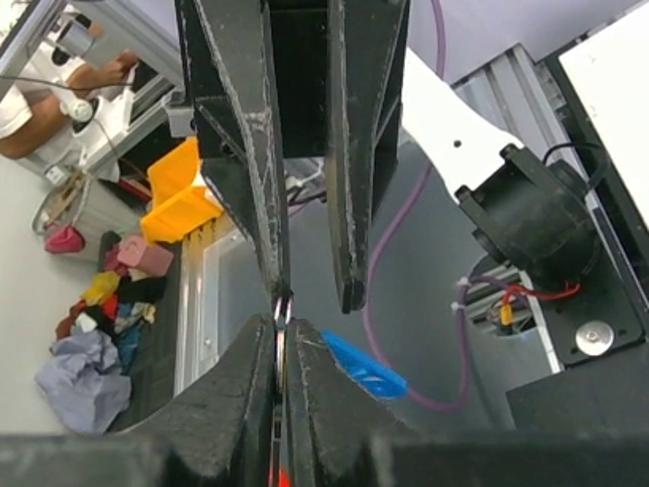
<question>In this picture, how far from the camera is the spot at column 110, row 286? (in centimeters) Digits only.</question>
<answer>250.5</answer>
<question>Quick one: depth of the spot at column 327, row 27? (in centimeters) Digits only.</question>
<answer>17.0</answer>
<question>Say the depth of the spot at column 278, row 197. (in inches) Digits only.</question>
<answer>5.9</answer>
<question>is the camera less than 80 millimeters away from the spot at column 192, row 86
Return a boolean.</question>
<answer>False</answer>
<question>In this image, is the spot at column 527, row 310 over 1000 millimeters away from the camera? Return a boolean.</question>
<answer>False</answer>
